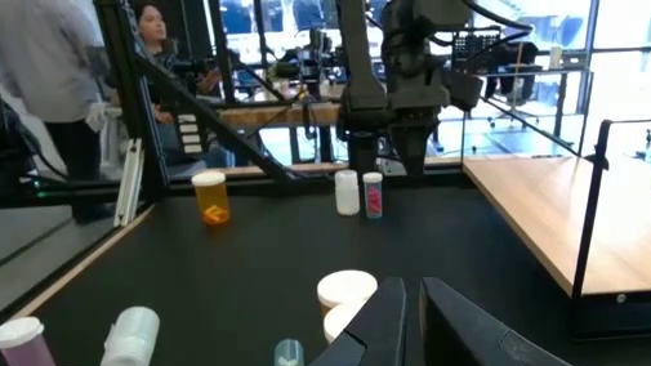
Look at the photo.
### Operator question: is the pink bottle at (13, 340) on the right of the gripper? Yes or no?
no

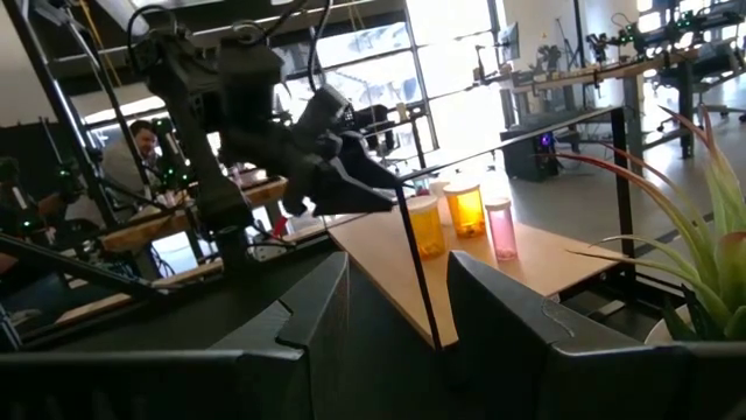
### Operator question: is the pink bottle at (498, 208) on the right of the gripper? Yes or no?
yes

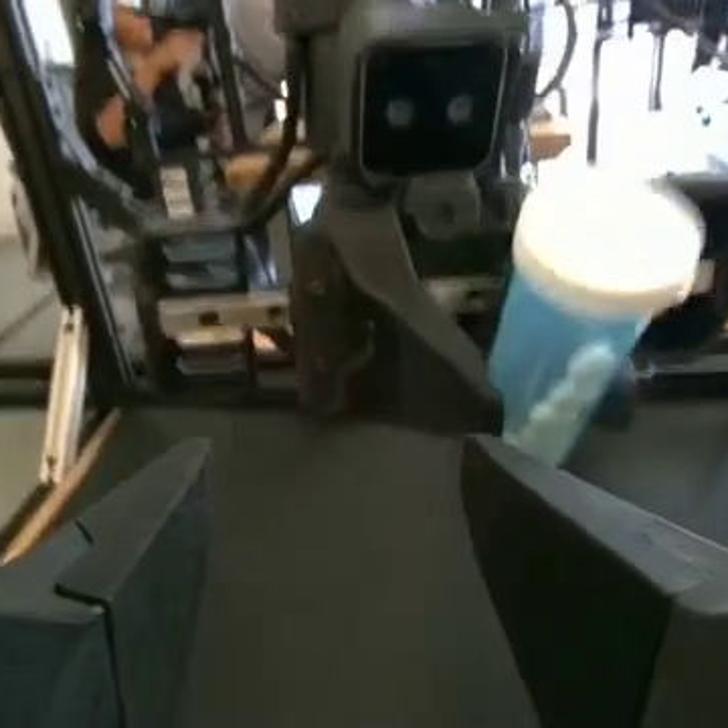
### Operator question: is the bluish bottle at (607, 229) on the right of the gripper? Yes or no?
yes

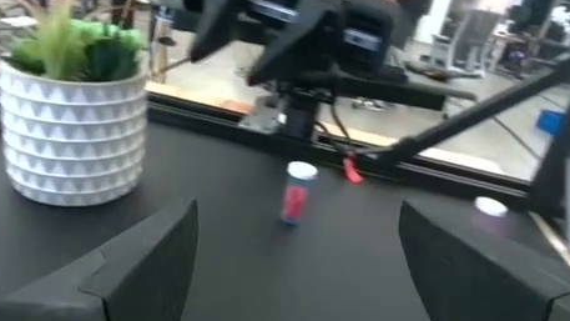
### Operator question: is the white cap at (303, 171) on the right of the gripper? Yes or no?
yes

